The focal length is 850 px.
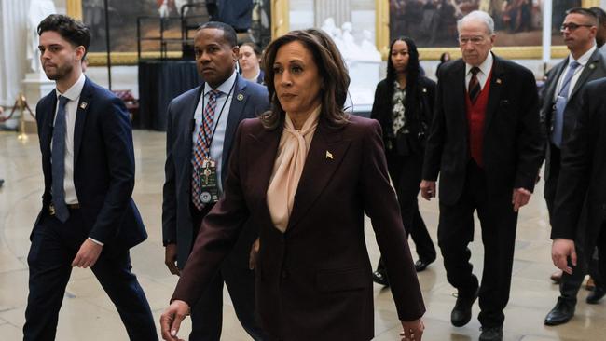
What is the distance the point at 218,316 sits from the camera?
3902 millimetres

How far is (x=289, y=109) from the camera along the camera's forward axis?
269 cm

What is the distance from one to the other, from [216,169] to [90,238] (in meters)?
0.64

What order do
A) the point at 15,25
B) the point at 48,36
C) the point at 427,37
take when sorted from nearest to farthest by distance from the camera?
the point at 48,36
the point at 15,25
the point at 427,37

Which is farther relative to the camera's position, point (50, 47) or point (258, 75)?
point (258, 75)

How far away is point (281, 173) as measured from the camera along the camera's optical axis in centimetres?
267

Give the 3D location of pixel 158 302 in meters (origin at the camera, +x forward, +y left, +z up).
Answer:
(5.82, 1.00, -0.91)

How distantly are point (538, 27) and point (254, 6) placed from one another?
25.9ft

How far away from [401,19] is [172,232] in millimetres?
21088

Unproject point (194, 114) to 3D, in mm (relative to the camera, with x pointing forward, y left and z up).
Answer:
(3910, 502, 261)

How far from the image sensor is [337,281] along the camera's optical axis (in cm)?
265

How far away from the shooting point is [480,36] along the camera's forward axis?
4.85 metres

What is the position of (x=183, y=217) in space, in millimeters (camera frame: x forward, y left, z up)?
(3814, 540, -212)

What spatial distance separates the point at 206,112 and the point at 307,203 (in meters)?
1.39

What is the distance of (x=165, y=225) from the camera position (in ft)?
13.0

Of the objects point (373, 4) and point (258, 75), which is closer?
point (258, 75)

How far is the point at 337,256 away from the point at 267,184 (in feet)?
1.05

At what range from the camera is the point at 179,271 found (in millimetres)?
4016

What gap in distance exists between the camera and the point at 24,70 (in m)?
20.6

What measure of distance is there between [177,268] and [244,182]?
136 cm

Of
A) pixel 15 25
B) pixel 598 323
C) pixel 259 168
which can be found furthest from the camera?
pixel 15 25

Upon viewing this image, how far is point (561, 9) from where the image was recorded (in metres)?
23.0

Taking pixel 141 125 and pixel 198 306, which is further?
pixel 141 125
